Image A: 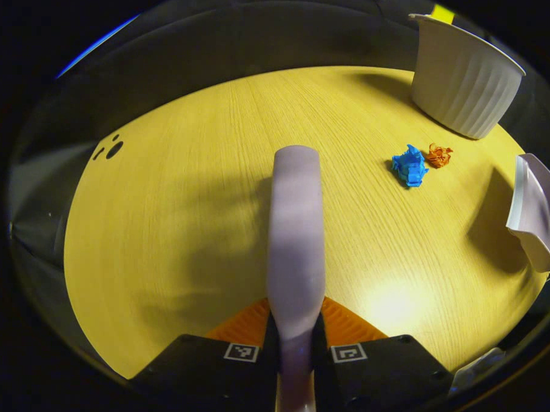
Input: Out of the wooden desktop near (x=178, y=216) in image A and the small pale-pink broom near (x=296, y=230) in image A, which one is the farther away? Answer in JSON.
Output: {"answer": "wooden desktop"}
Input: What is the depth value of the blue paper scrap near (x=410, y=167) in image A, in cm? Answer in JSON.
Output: {"answer_cm": 15.6}
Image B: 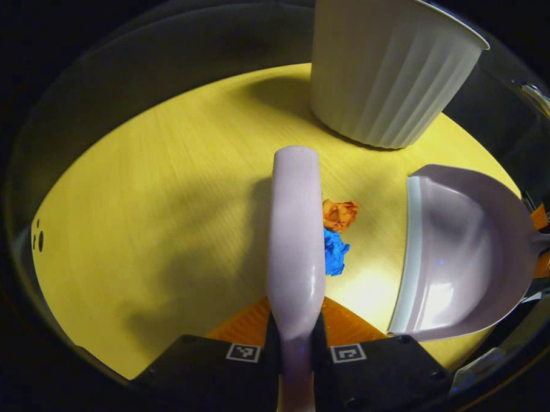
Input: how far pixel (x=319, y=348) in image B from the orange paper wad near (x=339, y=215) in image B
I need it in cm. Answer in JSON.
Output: {"answer_cm": 12.0}
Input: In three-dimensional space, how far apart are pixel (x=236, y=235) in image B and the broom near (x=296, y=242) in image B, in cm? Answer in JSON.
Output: {"answer_cm": 8.0}
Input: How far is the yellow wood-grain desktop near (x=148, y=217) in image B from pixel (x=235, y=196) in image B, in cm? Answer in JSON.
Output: {"answer_cm": 10.7}
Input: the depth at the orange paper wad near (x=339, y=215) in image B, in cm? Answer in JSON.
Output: {"answer_cm": 15.9}
